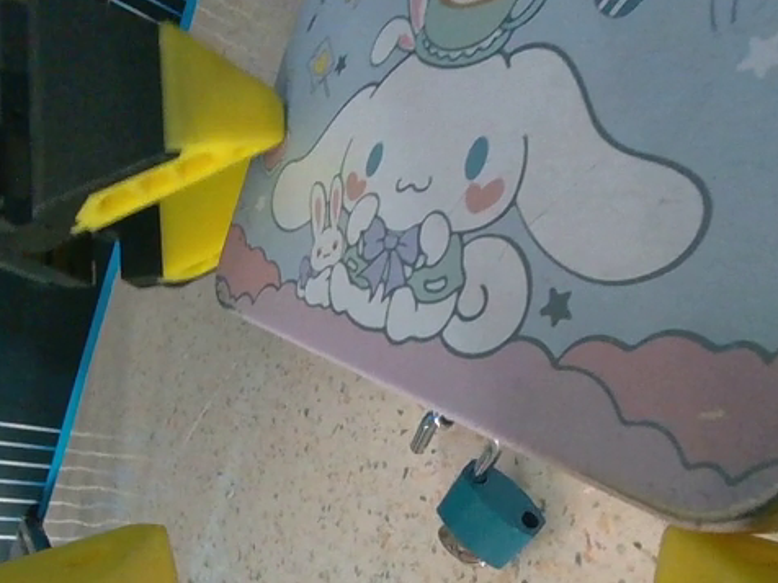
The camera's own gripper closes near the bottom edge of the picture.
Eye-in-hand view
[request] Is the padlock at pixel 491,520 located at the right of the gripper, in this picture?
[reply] Yep
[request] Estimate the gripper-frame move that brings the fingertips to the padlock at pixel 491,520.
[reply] Right 2.1 centimeters, down 4.8 centimeters and forward 5.7 centimeters
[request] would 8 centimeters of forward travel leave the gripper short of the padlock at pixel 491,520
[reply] Nope
